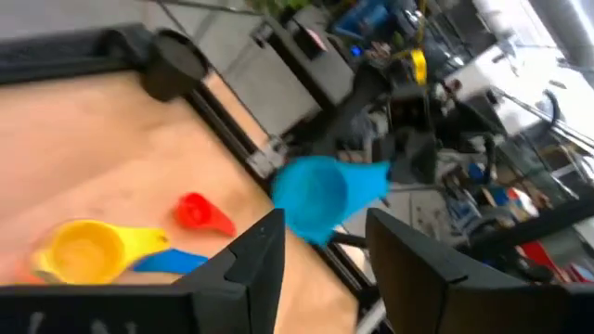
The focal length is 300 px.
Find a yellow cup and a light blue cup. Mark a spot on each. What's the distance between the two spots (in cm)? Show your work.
Yellow cup: pixel (94, 249), depth ≈ 32.5 cm
Light blue cup: pixel (325, 188), depth ≈ 25.1 cm
Gap in the image plane ≈ 25.5 cm
Depth gap = 32.5 - 25.1 = 7.4 cm
Straight-line distance = sqrt(gap in the image plane^2 + depth gap^2) = sqrt(25.5^2 + 7.4^2) = 26.6 cm
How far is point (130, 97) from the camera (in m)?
0.543
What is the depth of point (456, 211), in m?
4.739
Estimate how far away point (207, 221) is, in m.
0.495
